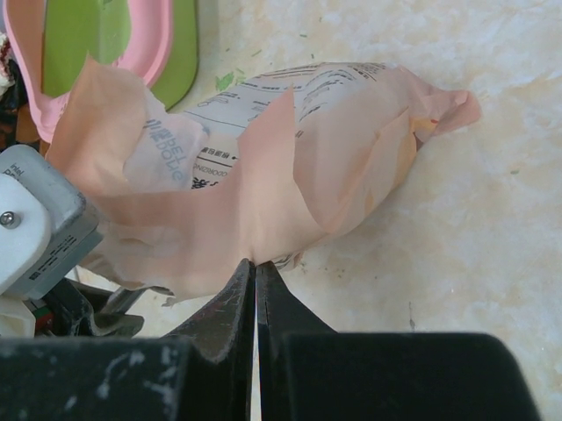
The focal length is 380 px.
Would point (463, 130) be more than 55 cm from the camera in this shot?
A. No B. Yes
A
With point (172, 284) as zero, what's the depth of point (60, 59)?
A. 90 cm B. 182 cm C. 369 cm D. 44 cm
D
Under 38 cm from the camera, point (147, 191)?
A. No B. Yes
B
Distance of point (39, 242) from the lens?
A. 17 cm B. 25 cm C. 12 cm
C
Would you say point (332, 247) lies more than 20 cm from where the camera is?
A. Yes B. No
A
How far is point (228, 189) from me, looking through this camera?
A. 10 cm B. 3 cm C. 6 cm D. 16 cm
D
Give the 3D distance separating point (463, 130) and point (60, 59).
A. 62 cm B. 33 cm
A
